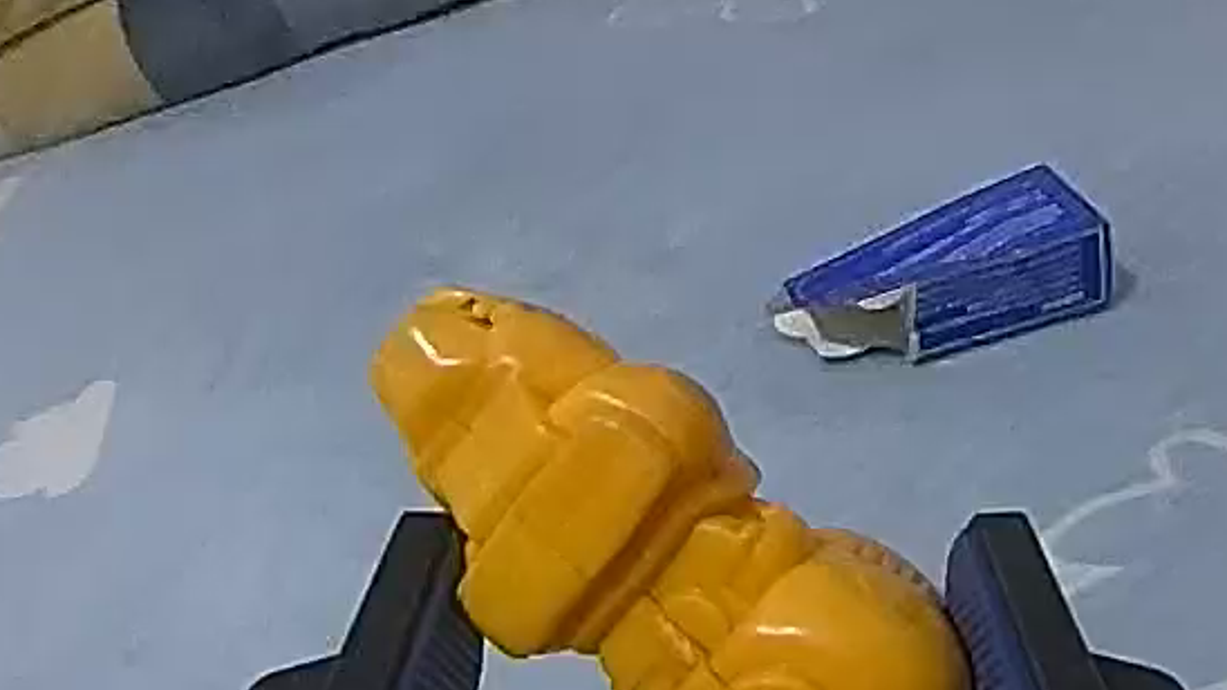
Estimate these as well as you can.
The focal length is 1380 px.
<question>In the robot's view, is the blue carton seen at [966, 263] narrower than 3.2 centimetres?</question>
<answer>no</answer>
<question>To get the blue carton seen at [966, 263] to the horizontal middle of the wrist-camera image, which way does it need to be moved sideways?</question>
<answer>left</answer>
